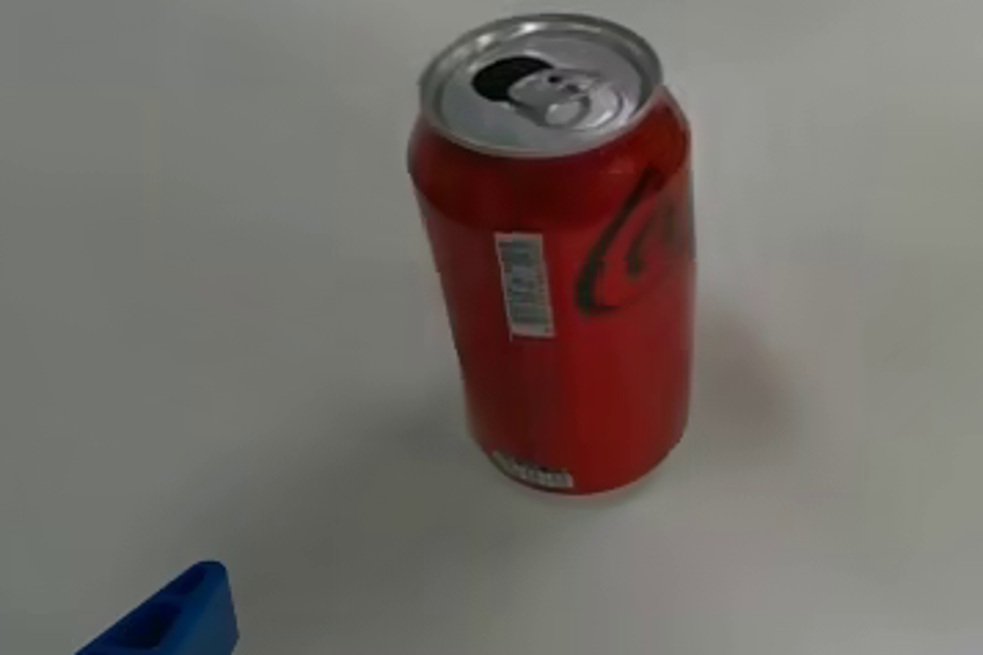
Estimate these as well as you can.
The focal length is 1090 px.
For a two-finger grasp, how wide is the can near (560, 262)? Use a full sentence.
The physical width of the can near (560, 262) comes out to 2.5 inches.
Please tell me the depth of the can near (560, 262) as seen from the camera. Use a full sentence.
The depth of the can near (560, 262) is 9.4 inches.
